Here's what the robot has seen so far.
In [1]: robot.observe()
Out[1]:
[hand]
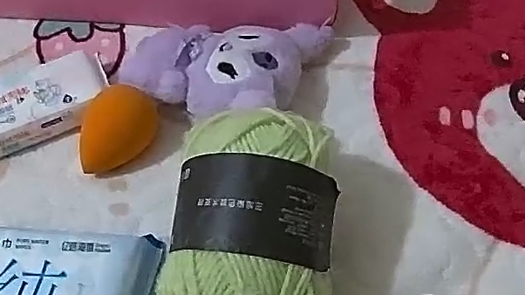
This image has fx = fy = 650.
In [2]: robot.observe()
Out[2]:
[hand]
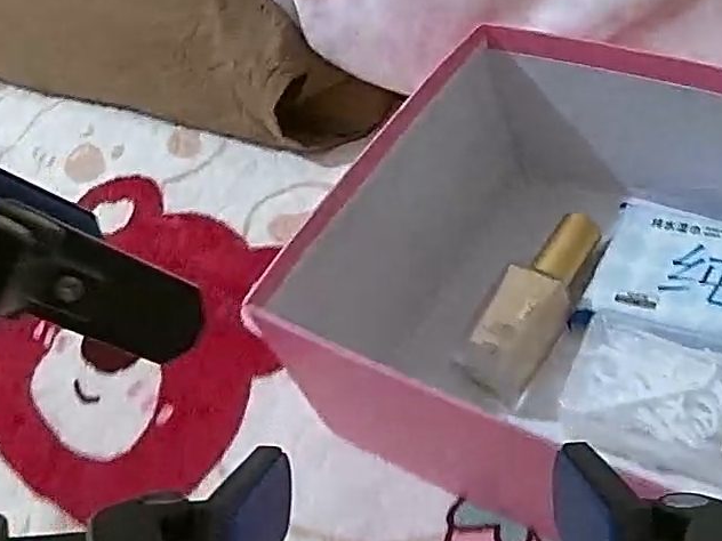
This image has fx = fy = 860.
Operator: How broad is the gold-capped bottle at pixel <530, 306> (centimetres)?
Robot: 3.8
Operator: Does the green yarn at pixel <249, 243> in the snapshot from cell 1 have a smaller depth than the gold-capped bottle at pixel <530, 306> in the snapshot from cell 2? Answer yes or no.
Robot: yes
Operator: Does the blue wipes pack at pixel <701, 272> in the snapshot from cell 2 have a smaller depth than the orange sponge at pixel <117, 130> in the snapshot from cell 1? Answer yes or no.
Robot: no
